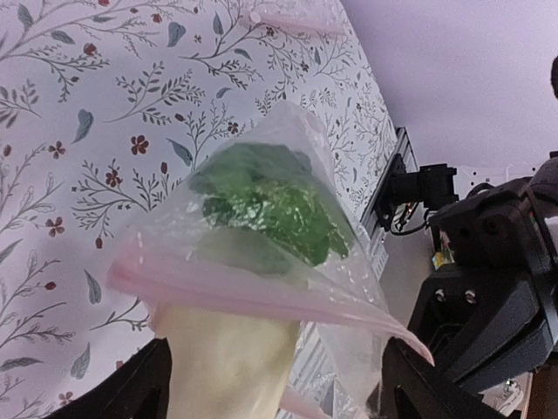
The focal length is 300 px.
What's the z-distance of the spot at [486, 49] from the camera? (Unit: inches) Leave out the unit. 18.3
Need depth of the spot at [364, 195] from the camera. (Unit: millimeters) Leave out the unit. 499
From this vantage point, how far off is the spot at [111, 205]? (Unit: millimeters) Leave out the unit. 202
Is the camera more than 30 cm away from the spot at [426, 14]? Yes
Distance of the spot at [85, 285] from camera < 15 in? Yes
